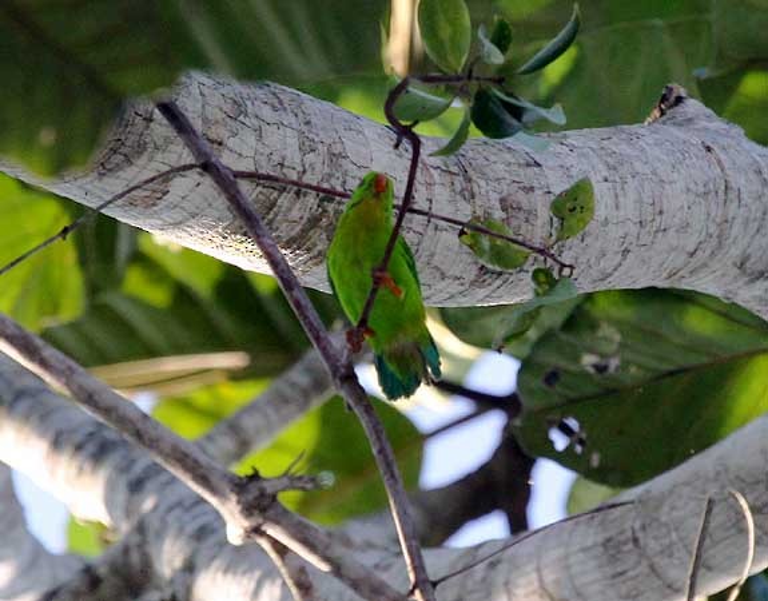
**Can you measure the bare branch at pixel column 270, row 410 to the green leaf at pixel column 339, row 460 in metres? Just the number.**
0.180

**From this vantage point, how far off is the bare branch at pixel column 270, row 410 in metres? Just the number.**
1.098

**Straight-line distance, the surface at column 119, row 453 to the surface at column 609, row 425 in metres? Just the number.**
0.282

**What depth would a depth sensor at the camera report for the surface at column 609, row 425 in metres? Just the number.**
1.059

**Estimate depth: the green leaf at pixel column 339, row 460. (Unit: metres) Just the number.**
1.269

